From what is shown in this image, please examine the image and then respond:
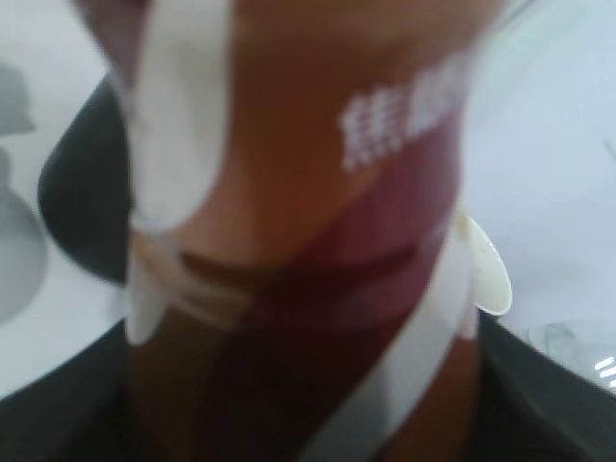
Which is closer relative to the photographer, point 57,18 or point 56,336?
point 56,336

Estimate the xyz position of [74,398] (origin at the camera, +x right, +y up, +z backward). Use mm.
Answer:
(-35, -27, -70)

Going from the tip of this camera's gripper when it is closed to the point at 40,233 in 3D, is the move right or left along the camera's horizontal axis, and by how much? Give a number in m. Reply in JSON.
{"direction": "left", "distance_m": 0.118}

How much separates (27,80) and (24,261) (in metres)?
0.12

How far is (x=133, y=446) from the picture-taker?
2.88 inches

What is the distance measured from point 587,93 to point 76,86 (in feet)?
0.99

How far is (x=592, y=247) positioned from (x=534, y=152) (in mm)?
69

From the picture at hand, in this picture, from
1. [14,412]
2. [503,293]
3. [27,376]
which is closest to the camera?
[14,412]

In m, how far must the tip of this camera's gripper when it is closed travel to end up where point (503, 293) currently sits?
0.19

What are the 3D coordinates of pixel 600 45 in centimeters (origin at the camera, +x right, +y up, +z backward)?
(16.9, 9.8, -27.8)

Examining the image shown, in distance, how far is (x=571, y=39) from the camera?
290mm

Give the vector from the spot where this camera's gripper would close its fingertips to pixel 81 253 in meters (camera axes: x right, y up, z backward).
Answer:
(-0.098, 0.008, -0.084)

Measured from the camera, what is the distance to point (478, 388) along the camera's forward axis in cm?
7.5

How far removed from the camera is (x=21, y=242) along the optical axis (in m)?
0.21

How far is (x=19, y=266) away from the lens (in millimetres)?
200

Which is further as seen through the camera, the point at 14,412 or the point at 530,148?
the point at 530,148

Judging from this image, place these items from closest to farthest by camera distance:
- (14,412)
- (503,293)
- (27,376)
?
(14,412) < (27,376) < (503,293)

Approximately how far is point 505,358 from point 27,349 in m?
0.18

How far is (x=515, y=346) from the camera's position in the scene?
86 mm

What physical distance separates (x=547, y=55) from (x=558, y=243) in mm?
119

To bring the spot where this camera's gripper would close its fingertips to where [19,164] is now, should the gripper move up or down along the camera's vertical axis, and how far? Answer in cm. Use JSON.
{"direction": "up", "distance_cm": 4.9}

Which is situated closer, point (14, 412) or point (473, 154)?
point (14, 412)

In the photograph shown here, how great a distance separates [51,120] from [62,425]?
0.753 feet

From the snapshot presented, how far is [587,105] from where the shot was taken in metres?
0.28

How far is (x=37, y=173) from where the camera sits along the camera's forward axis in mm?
228

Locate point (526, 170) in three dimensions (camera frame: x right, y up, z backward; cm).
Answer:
(14.5, 2.8, -31.7)

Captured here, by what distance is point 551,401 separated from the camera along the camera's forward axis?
0.07 meters
